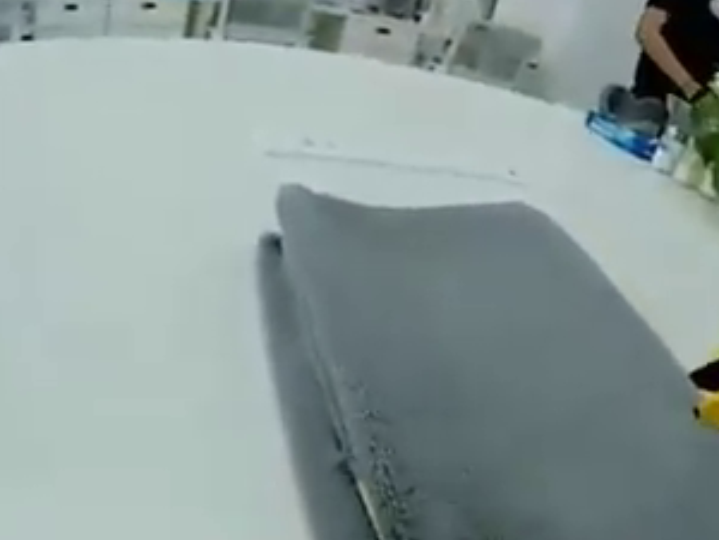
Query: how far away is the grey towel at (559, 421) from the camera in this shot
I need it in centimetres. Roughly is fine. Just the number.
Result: 16
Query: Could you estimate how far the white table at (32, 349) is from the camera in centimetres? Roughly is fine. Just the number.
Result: 17
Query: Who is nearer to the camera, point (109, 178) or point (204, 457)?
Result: point (204, 457)
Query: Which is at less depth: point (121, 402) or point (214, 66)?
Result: point (121, 402)
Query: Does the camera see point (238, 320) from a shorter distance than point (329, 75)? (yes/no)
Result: Yes.
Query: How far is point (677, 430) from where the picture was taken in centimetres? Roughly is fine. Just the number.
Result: 17
